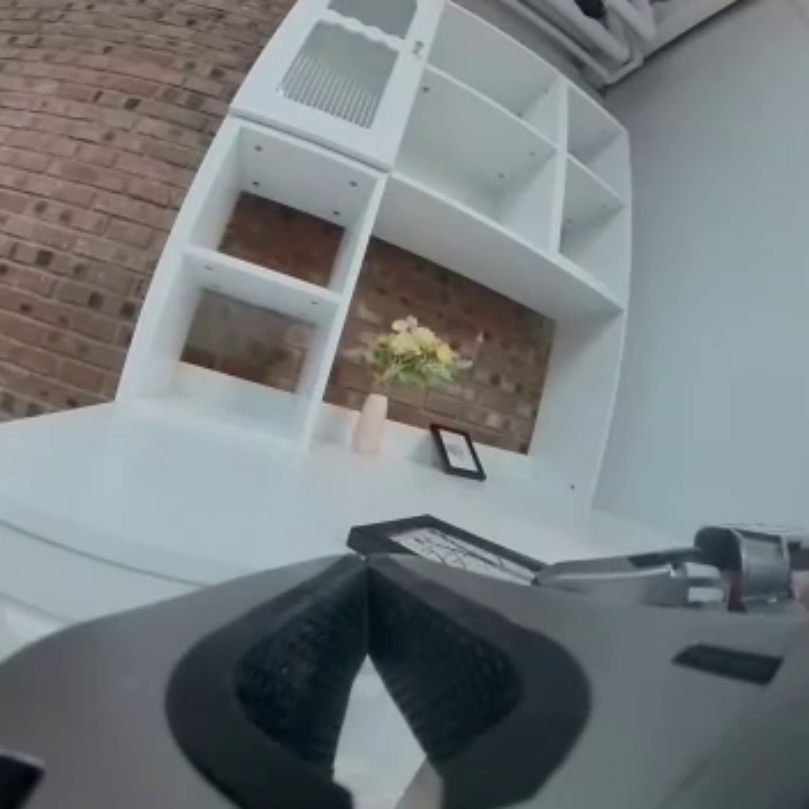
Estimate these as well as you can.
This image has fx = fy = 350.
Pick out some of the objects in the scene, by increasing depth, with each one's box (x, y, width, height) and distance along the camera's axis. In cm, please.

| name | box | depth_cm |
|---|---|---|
| black picture frame | [346, 514, 200, 60] | 22.5 |
| pink vase | [353, 394, 34, 62] | 67.8 |
| small potted plant | [353, 316, 119, 140] | 69.0 |

